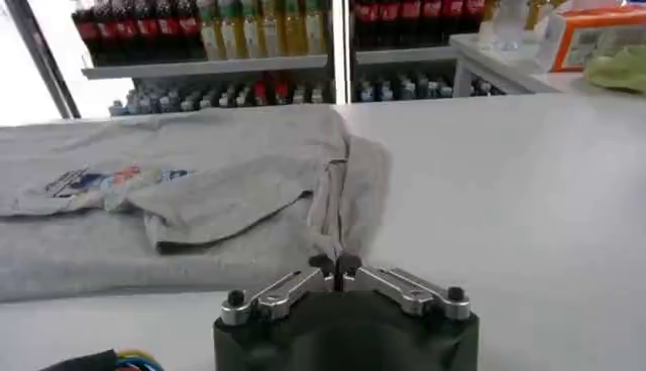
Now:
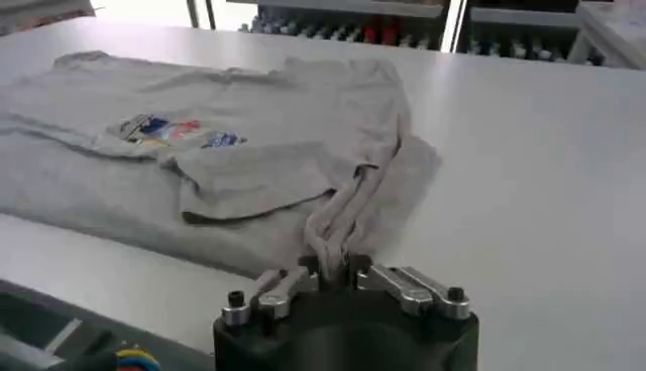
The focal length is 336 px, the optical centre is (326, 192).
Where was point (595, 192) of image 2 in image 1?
[596, 276]
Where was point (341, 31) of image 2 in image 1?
[230, 92]
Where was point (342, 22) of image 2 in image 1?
[230, 84]
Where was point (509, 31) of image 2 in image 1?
[394, 69]
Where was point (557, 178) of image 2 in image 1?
[540, 265]
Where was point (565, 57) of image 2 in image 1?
[451, 86]
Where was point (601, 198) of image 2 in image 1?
[610, 286]
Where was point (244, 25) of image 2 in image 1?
[117, 102]
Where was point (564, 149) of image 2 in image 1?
[523, 210]
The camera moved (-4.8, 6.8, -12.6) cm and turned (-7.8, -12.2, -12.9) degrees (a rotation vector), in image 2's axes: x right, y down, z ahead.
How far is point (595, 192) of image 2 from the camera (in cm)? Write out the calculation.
Match in image 1: (596, 276)
Lens distortion: small
Without the rotation = (596, 276) rotated by (7.8, 12.2, 12.9) degrees = (696, 318)
Parallax in y = 318 − 192 = 126 px
Pixels from centre = 318 − 192 = 126 px
Depth = (focal length × move down − pixels from centre × move ahead) ÷ parallax = (336 × 6.8 − 126 × (-12.6)) ÷ 126 = (2284.8 − (-1587.6)) ÷ 126 = 3872.4 ÷ 126 = 30.7 cm
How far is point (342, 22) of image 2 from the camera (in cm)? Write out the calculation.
Match in image 1: (230, 84)
Lens distortion: small
Without the rotation = (230, 84) rotated by (7.8, 12.2, 12.9) degrees = (332, 24)
Parallax in x = 332 − 342 = -10 px
Pixels from centre = 332 − 326 = 6 px
Depth = (focal length × move right − pixels from centre × move ahead) ÷ parallax = (336 × (-4.8) − 6 × (-12.6)) ÷ (-10) = (-1612.8 − (-75.6)) ÷ (-10) = -1537.2 ÷ (-10) = 153.7 cm
